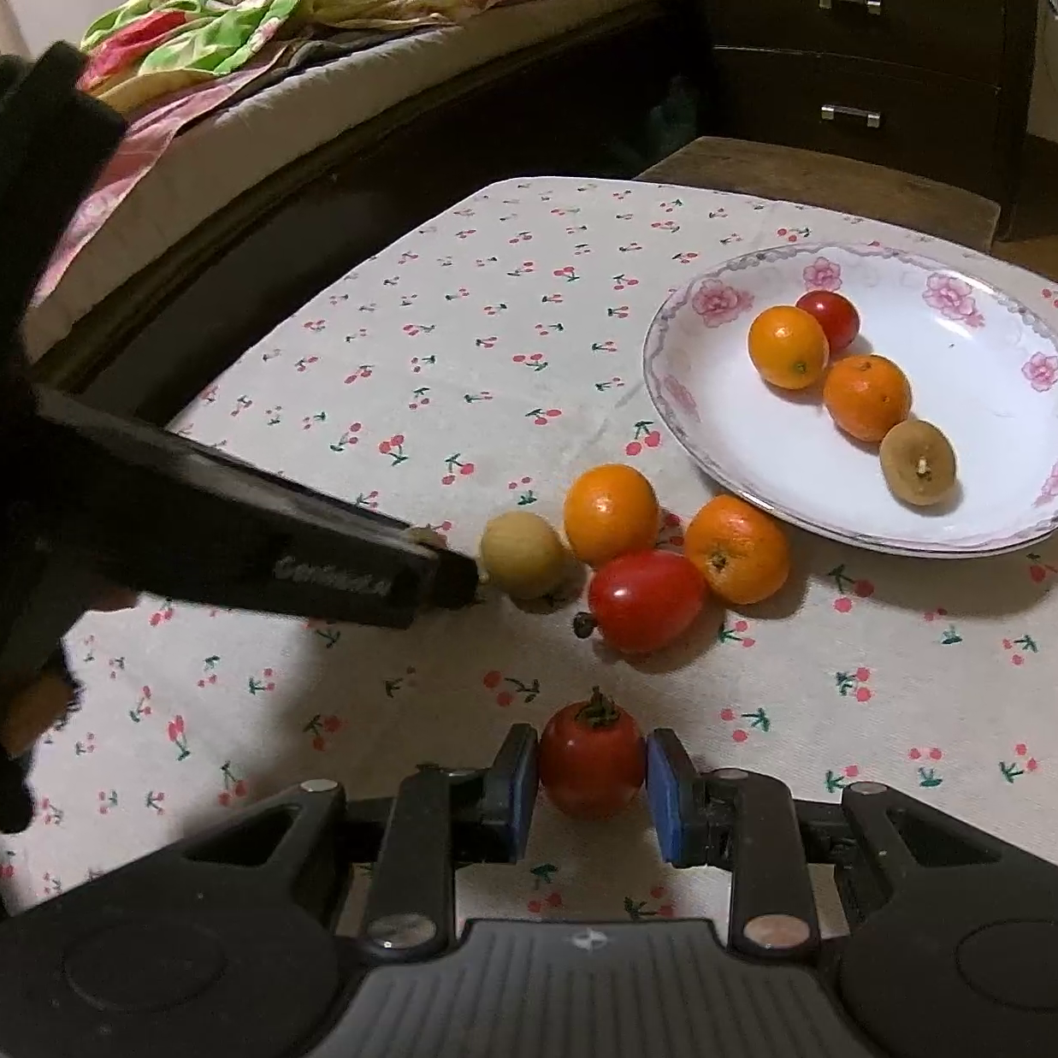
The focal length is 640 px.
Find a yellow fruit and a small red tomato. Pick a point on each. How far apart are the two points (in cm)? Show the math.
Yellow fruit: at (523, 555), depth ≈ 20.6 cm
Small red tomato: at (590, 757), depth ≈ 13.2 cm
Gap in the image plane ≈ 5.2 cm
Depth gap = 20.6 - 13.2 = 7.4 cm
Total distance = √(gap in the image plane² + depth gap²) = √(5.2² + 7.4²) = 9.0 cm
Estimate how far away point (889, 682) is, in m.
0.180
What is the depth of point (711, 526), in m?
0.193
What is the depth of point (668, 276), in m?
0.318
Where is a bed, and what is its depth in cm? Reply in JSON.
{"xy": [240, 103], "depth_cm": 29.6}
